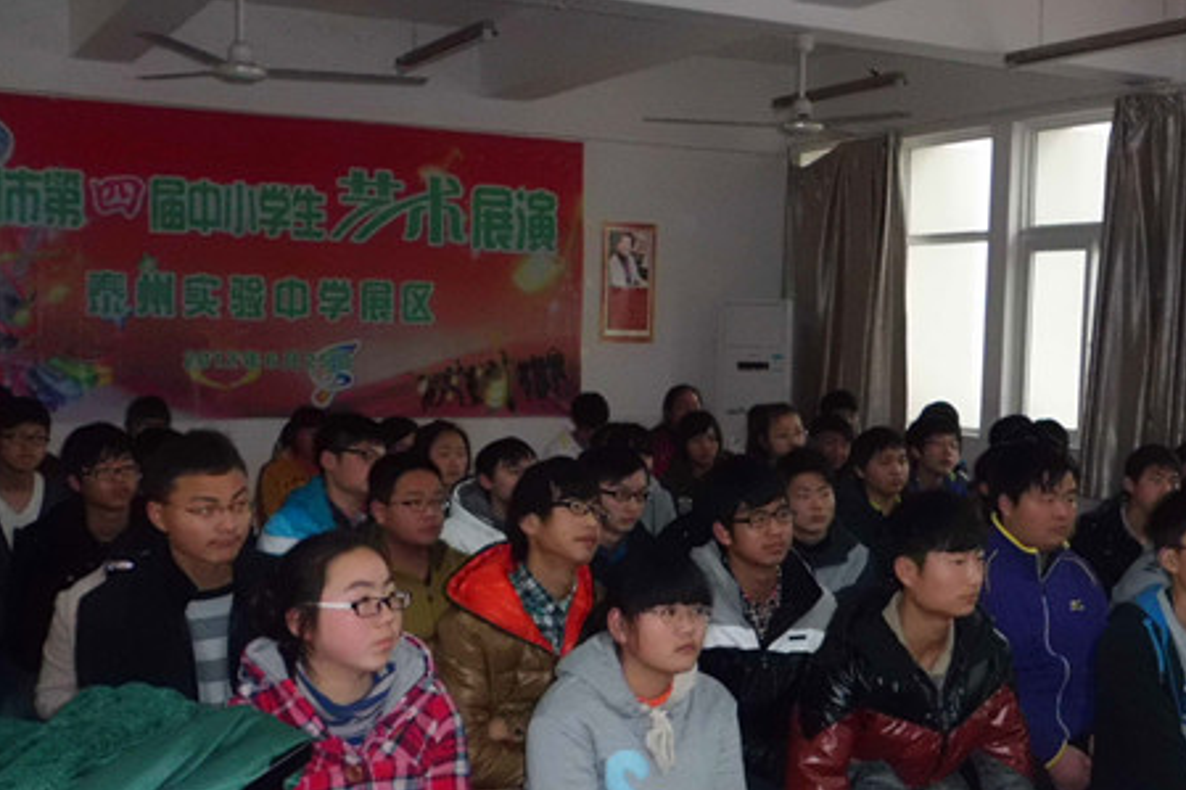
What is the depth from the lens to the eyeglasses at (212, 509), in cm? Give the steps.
Edges: (180, 512), (253, 513)
Physical size across the line of sight ≈ 14.0 cm
Size in the image = √((253 - 180)² + (513 - 512)²) = 73 px
Focal length ≈ 1590 px
Depth = focal length · physical size / size in the image = 1590 · 14.0 / 73 = 304.9 cm
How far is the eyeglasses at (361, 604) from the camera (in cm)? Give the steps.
Edges: (316, 608), (409, 595)
Physical size across the line of sight ≈ 16.7 cm
Size in the image = √((409 - 316)² + (608 - 595)²) = 94 px
Depth = focal length · physical size / size in the image = 1590 · 16.7 / 94 = 282.5 cm
